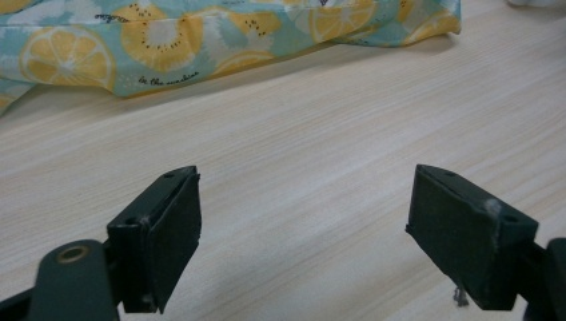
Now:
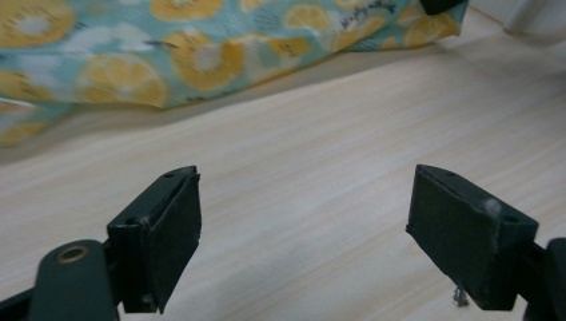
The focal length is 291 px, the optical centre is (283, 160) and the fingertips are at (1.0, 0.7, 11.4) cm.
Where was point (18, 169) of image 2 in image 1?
out of view
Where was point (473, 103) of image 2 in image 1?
[475, 82]
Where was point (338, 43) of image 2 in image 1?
[317, 23]
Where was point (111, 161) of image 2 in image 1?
[90, 148]
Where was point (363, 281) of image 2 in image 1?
[359, 270]
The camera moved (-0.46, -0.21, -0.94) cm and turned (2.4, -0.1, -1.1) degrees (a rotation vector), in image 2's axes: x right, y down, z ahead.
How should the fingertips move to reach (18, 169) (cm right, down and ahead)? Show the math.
Match in image 1: out of view, so can't triangulate
Estimated depth ≈ 15.8 cm
Right of the camera ≈ -14.6 cm
Down from the camera ≈ 0.5 cm
Offset = (right, down, depth) - fingertips = (-14.6, 0.5, 15.8) - (1.0, 0.7, 11.4) = (-15.6, -0.2, 4.4) cm
Between the fingers? no
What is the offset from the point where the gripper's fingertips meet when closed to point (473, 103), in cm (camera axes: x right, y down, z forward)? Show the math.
Match in image 1: (475, 82)
Lens distortion: small
With the camera's turn undone = (475, 82) rotated by (-2.4, 0.1, 1.1) degrees = (475, 98)
Disparity in y = 98 - 103 = -5 px, too small to triangulate
Estimated depth ≈ 22.4 cm
Right of the camera ≈ 14.8 cm
Down from the camera ≈ -4.4 cm
Offset = (right, down, depth) - fingertips = (14.8, -4.4, 22.4) - (1.0, 0.7, 11.4) = (13.8, -5.1, 11.0) cm
Between the fingers? no
